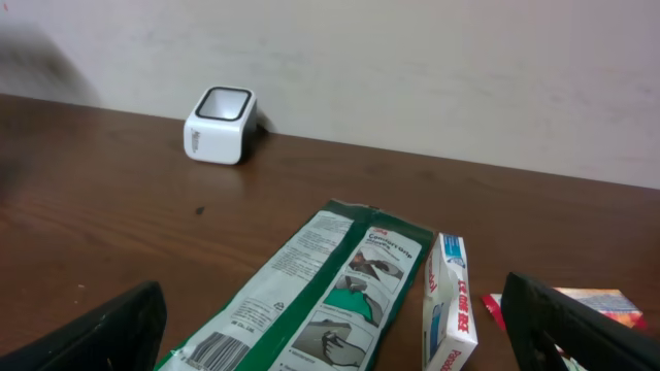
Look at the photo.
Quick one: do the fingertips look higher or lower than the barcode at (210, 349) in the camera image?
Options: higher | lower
higher
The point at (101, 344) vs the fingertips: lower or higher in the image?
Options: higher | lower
lower
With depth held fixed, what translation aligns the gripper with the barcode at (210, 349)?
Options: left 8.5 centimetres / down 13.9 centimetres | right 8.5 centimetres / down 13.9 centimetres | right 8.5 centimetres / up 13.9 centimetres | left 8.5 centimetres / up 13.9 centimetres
left 8.5 centimetres / down 13.9 centimetres
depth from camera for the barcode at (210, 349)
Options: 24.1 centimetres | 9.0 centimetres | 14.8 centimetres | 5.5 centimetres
24.1 centimetres
